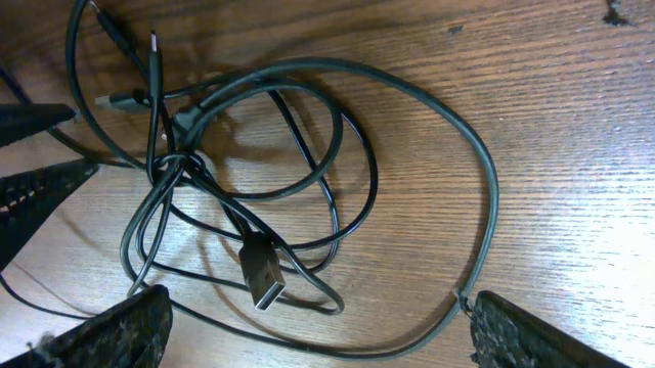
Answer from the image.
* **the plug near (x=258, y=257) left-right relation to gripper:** Left
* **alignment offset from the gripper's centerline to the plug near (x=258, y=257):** Left 3 centimetres, down 3 centimetres
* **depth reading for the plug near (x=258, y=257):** 16 centimetres
